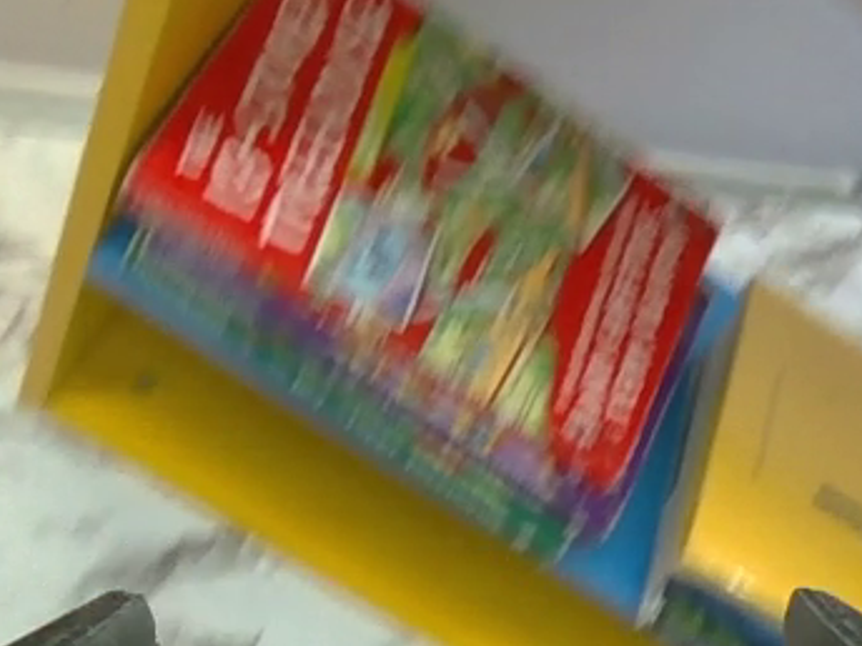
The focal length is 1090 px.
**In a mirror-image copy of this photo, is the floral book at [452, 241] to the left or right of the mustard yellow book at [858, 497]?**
right

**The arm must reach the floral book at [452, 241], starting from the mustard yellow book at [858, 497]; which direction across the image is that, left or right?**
left

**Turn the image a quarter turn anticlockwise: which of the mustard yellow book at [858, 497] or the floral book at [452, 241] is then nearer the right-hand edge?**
the mustard yellow book

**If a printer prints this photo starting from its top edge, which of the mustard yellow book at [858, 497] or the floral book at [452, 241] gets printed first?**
the floral book

